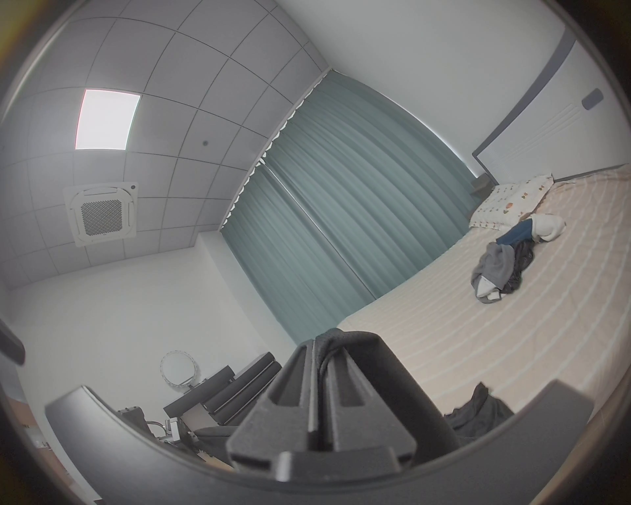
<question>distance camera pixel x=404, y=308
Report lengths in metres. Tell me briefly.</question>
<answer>Somewhere near 1.00 m.</answer>
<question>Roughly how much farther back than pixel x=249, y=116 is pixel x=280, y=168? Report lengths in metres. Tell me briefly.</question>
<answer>Close to 0.57 m.</answer>
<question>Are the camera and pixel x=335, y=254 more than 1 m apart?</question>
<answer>yes</answer>
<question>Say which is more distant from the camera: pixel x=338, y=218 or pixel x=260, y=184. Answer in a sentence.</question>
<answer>The more distant is pixel x=260, y=184.</answer>
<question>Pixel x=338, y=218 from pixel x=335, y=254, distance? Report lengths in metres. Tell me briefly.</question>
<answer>0.45 m or so.</answer>
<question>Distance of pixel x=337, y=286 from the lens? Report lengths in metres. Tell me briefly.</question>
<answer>Approximately 2.16 m.</answer>
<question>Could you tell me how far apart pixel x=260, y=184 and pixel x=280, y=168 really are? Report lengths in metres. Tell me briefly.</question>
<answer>Around 0.45 m.</answer>
